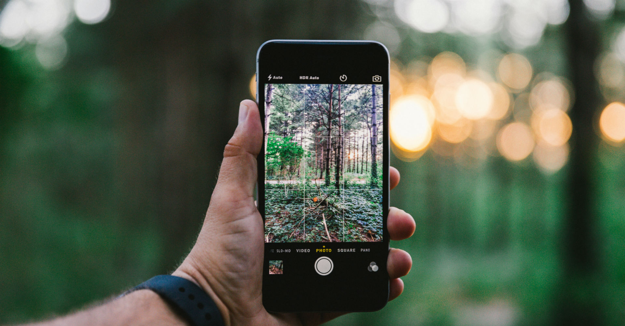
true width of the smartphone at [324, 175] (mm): 67
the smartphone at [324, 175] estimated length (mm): 138
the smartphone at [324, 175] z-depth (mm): 201
